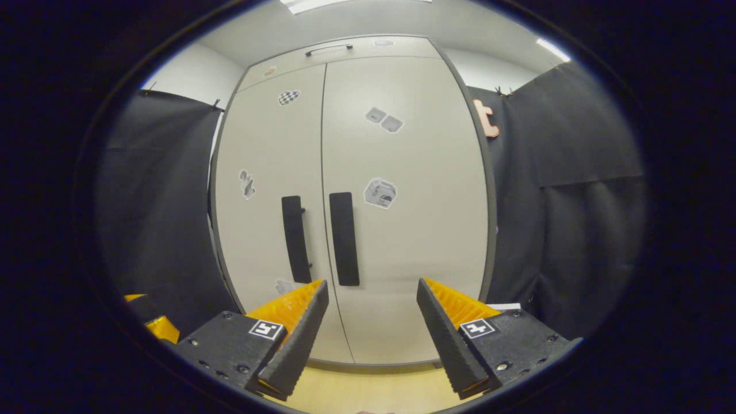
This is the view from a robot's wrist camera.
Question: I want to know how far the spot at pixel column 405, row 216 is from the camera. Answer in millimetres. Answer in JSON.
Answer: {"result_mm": 261}

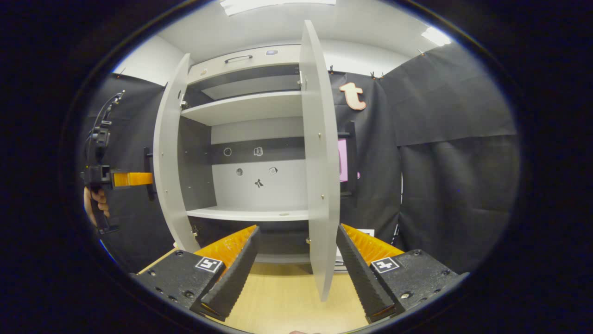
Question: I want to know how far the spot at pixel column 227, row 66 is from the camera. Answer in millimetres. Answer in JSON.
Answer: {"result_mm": 386}

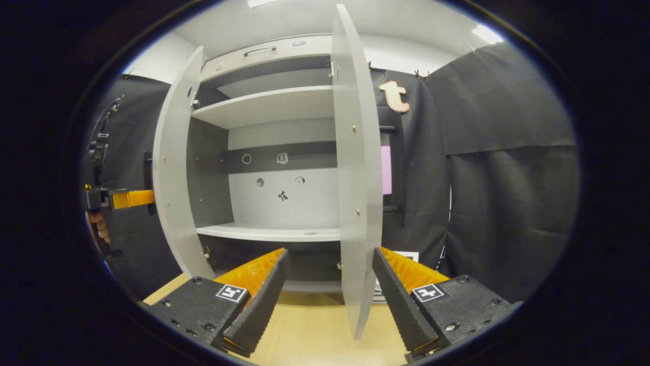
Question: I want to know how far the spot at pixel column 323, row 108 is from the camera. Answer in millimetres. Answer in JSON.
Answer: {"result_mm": 526}

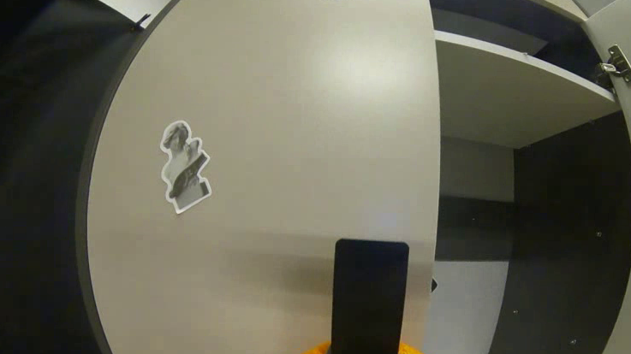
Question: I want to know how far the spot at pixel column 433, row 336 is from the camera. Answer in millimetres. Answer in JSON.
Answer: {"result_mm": 367}

